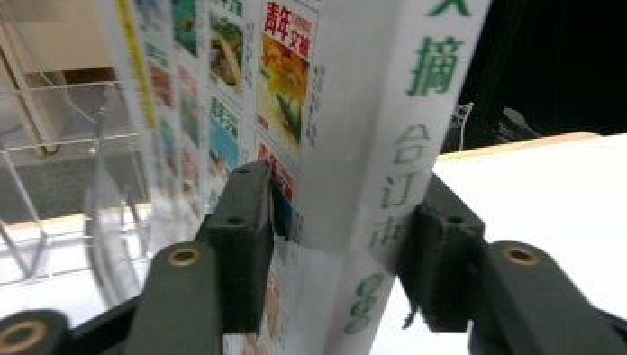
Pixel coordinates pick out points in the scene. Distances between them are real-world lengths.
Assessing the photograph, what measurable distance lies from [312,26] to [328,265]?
1.90 inches

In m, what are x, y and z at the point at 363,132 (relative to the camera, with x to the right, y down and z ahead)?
(0.008, -0.008, 0.066)

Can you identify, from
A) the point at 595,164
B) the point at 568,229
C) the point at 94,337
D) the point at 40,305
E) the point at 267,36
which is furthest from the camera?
the point at 595,164

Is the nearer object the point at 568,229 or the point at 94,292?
the point at 94,292

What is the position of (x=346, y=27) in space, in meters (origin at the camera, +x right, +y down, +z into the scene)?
(0.005, -0.025, 0.063)

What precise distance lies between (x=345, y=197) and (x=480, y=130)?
152.2cm

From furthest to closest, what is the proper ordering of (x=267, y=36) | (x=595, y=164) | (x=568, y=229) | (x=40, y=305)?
(x=595, y=164), (x=568, y=229), (x=40, y=305), (x=267, y=36)

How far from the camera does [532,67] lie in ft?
4.281

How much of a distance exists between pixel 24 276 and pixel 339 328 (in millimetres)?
280

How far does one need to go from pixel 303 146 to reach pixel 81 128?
0.230 m

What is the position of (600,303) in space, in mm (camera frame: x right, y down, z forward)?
(202, 89, 284)

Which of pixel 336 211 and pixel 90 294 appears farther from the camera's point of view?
pixel 90 294

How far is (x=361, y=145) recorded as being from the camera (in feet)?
0.222

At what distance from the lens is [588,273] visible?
0.305 meters

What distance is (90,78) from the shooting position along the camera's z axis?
1.573m

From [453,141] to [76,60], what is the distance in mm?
1394

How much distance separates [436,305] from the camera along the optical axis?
7.7cm

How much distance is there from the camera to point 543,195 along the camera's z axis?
14.73 inches

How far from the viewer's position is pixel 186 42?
14.7 cm

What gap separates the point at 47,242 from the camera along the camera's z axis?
0.959 ft

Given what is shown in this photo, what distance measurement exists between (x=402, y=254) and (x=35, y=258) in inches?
11.87

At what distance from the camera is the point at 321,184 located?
0.262 feet

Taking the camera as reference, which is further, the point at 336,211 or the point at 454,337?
the point at 454,337
